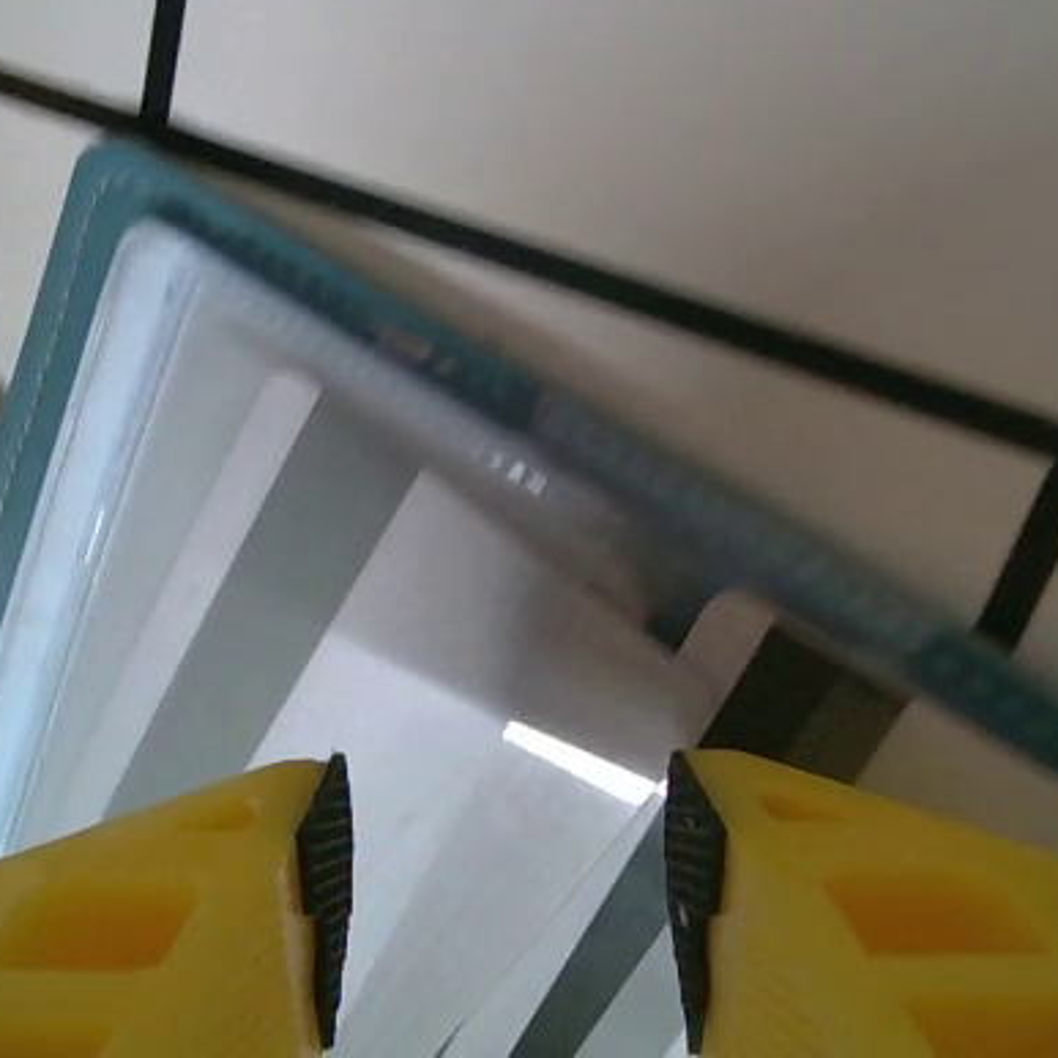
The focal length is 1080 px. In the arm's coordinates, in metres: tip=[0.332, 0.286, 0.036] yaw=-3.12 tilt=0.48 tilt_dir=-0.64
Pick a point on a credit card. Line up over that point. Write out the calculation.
Credit card: pixel (457, 703)
Going straight down, the gripper lands at: (556, 745)
Error right in the picture ≈ -0.011 m
Error up in the picture ≈ 0.002 m
Picture right, in the arm's axes = (cos(yaw), sin(yaw)) = (cos(-3.12), sin(-3.12)) = (-1.000, -0.022)
Picture up, in the arm's axes = (-sin(yaw), cos(yaw)) = (0.022, -1.000)
Move = error right * picture right + error up * picture up = -0.011 * (-1.000, -0.022) + 0.002 * (0.022, -1.000) = (0.011, -0.002) m
Target = tip + move = (0.332, 0.286) + (0.011, -0.002) = (0.343, 0.284) m
Length of the move = sqrt(0.011^2 + (-0.002)^2) = 0.011 m
Lined up before moving (within 0.02 m)? 0.011 < 0.02, so yes
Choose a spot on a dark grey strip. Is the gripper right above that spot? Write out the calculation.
Dark grey strip: pixel (616, 963)
Going straight down, the gripper lands at: (556, 745)
Error right in the picture ≈ 0.005 m
Error up in the picture ≈ -0.024 m
Picture right, in the arm's axes = (cos(yaw), sin(yaw)) = (cos(-3.12), sin(-3.12)) = (-1.000, -0.022)
Picture up, in the arm's axes = (-sin(yaw), cos(yaw)) = (0.022, -1.000)
Move = error right * picture right + error up * picture up = 0.005 * (-1.000, -0.022) + (-0.024) * (0.022, -1.000) = (-0.006, 0.024) m
Target = tip + move = (0.332, 0.286) + (-0.006, 0.024) = (0.326, 0.310) m
Length of the move = sqrt((-0.006)^2 + 0.024^2) = 0.025 m
Lined up (within 0.02 m)? 0.025 >= 0.02, so no
